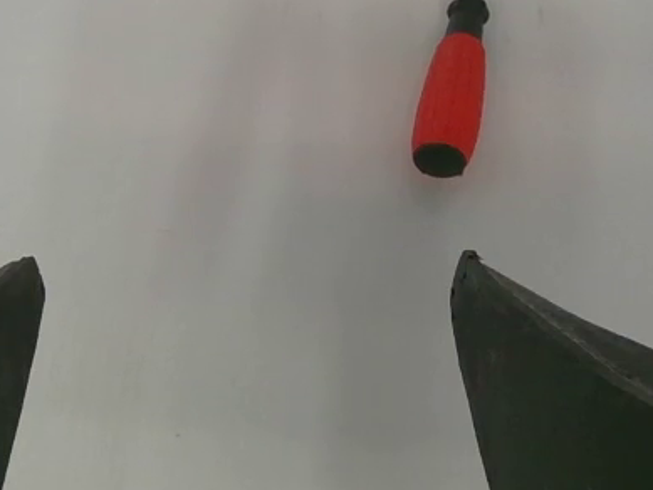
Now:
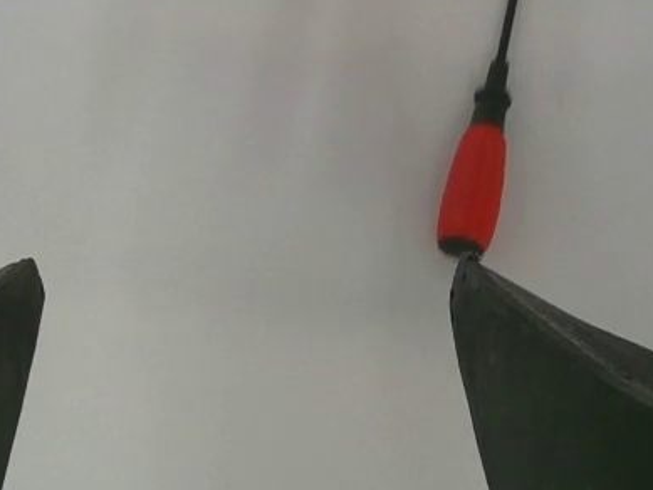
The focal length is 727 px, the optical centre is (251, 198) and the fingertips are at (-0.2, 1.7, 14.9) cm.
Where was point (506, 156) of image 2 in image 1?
[485, 66]
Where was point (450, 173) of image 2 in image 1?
[426, 82]
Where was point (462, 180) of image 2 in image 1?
[439, 89]
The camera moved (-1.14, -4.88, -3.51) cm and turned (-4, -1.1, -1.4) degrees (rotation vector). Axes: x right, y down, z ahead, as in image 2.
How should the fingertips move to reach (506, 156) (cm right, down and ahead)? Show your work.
Match in image 1: (485, 66)
Lens distortion: small
Without the rotation = (485, 66) rotated by (4, 1.1, 1.4) degrees = (508, 18)
Parallax in y = 18 - 156 = -138 px
Pixels from centre = 18 - 198 = -180 px
Depth = (focal length × move down - pixels from centre × move ahead) / parallax = (727 × (-4.88) - (-180) × (-3.51)) / (-138) = (-3547.76 - 631.8) / (-138) = -4179.56 / (-138) = 30.3 cm
Right of the camera = (x - centre x) × depth / focal length = (506 - 251) × 30.3 / 727 = 10.6 cm
Down from the camera = (y - centre y) × depth / focal length = (156 - 198) × 30.3 / 727 = -1.8 cm
From the fingertips = (right, down, depth) - fingertips = (10.6, -1.8, 30.3) - (-0.2, 1.7, 14.9) = (10.8, -3.5, 15.4) cm
Between the fingers? no
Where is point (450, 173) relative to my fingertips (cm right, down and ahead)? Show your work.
Match in image 1: (426, 82)
Lens distortion: small
Without the rotation = (426, 82) rotated by (4, 1.1, 1.4) degrees = (447, 33)
Parallax in y = 33 - 173 = -140 px
Pixels from centre = 33 - 198 = -165 px
Depth = (focal length × move down - pixels from centre × move ahead) / parallax = (727 × (-4.88) - (-165) × (-3.51)) / (-140) = (-3547.76 - 579.15) / (-140) = -4126.91 / (-140) = 29.5 cm
Right of the camera = (x - centre x) × depth / focal length = (450 - 251) × 29.5 / 727 = 8.1 cm
Down from the camera = (y - centre y) × depth / focal length = (173 - 198) × 29.5 / 727 = -1.0 cm
From the fingertips = (right, down, depth) - fingertips = (8.1, -1.0, 29.5) - (-0.2, 1.7, 14.9) = (8.3, -2.7, 14.6) cm
Between the fingers? no
